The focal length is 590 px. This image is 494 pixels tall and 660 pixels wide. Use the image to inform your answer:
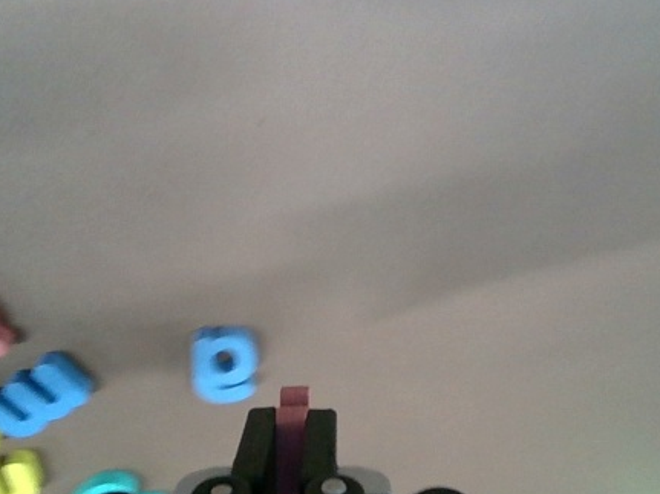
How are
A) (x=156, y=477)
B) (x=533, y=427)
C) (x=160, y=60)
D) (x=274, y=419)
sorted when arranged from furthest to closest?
1. (x=533, y=427)
2. (x=156, y=477)
3. (x=160, y=60)
4. (x=274, y=419)

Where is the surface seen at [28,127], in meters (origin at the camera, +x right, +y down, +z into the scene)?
(-0.096, -0.038, 0.187)

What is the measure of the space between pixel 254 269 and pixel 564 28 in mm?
141

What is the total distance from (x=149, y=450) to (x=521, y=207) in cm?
18.7

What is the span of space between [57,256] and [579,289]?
8.36 inches

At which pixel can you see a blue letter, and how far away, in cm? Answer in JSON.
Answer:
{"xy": [225, 363], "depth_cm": 24.1}

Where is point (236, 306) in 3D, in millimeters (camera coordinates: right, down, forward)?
(-36, 23, 232)

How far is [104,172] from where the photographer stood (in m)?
0.198

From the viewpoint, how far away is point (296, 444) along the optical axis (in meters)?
0.148

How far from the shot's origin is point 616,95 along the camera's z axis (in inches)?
8.57

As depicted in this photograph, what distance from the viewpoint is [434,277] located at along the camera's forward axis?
24.2cm

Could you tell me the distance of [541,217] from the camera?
9.37 inches

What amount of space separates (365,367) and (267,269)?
67 millimetres

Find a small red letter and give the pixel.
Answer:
[294, 407]

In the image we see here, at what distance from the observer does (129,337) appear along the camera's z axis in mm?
230

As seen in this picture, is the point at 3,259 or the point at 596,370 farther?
the point at 596,370

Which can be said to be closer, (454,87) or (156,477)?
(454,87)

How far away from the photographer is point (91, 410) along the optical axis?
244 mm

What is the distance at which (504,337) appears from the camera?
26.5 centimetres
